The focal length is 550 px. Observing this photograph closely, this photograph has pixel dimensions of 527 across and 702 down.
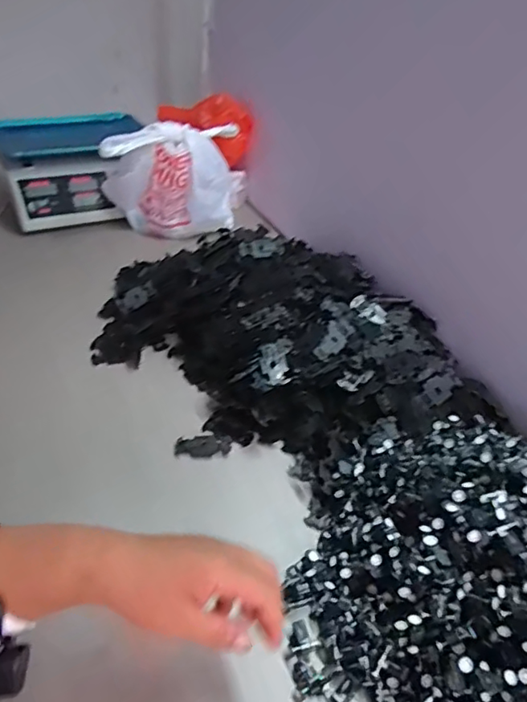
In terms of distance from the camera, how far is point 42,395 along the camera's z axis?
0.750 m

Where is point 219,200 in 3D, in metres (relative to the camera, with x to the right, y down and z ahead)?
(-0.086, -0.296, 1.079)

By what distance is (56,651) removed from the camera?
430 millimetres

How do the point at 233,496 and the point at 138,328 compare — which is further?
the point at 138,328

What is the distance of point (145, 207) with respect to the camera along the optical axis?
1.079 m

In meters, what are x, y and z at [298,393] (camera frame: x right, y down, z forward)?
(0.042, 0.052, 0.662)

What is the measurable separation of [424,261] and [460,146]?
0.288 m

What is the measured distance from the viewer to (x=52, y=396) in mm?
749

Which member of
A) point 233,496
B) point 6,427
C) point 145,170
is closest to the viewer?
point 233,496

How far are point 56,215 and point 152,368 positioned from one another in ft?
1.567

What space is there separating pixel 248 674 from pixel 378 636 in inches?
4.38

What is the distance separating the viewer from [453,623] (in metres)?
0.439

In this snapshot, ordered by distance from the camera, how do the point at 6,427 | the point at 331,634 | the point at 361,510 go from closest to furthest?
the point at 331,634, the point at 361,510, the point at 6,427

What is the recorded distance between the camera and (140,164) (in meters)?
1.027

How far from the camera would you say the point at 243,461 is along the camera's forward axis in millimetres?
643

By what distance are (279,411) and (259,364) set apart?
6.3 cm

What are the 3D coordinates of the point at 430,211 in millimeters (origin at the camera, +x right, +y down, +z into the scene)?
(429, -359, 1418)

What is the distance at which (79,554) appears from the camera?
0.379 meters

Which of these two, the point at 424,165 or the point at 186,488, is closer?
the point at 186,488

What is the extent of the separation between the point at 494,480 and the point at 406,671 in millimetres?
176

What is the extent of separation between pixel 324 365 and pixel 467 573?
0.953 feet

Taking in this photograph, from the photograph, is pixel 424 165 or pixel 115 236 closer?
pixel 115 236

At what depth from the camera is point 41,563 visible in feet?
1.239
